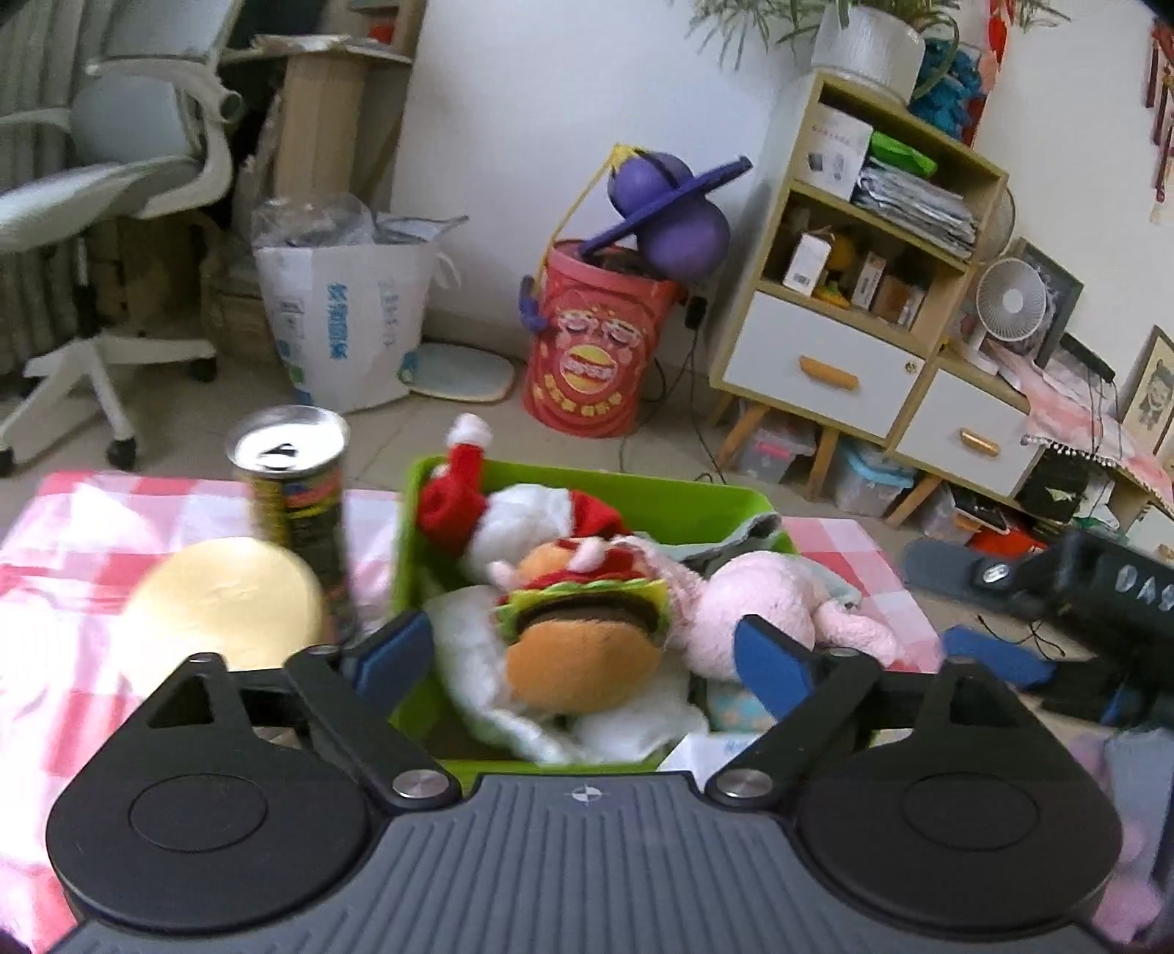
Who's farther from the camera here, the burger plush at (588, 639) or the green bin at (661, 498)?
Farther: the green bin
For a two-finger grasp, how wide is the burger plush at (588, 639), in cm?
I'd say 7.2 centimeters.
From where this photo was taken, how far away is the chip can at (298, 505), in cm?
It's 20.9 centimeters away.
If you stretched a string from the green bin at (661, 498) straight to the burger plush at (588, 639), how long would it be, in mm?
Looks like 178 millimeters.
